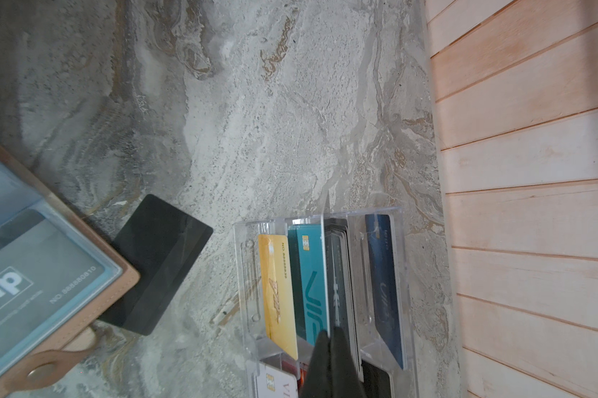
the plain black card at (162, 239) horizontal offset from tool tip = 13 cm left
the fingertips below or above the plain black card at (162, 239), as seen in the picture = below
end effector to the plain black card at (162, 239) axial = 10 cm
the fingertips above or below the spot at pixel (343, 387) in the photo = above
